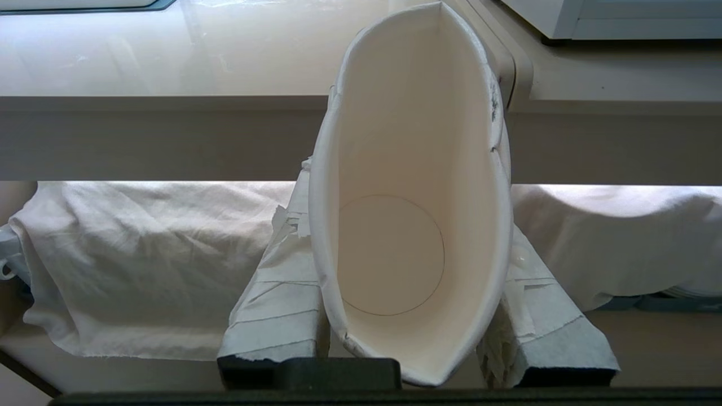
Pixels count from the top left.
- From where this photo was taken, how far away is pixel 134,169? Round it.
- About 39 cm.
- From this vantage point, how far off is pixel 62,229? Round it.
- Roughly 65 cm from the viewpoint.
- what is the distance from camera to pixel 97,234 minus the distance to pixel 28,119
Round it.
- Pixel 97,234 is 30 cm farther back.
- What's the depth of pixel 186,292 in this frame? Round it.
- About 68 cm from the camera.
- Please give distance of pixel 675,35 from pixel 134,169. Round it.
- 60 cm or so.
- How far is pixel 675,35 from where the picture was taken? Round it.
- Somewhere near 40 cm.
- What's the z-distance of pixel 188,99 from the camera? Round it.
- Looks like 33 cm.
